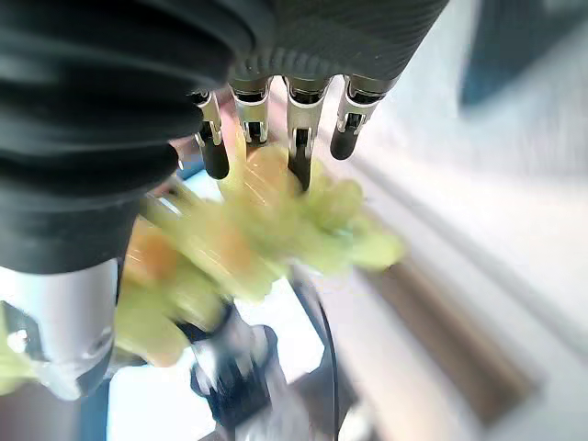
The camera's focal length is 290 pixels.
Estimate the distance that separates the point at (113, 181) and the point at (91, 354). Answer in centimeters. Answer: 7.0 cm.
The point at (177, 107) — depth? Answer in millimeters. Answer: 62 mm.
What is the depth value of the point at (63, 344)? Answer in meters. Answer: 0.088 m.
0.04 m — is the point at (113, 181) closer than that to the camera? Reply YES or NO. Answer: NO.
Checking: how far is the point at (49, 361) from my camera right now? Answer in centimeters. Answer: 9.0 cm.
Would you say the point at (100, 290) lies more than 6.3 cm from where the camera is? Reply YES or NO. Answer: YES.
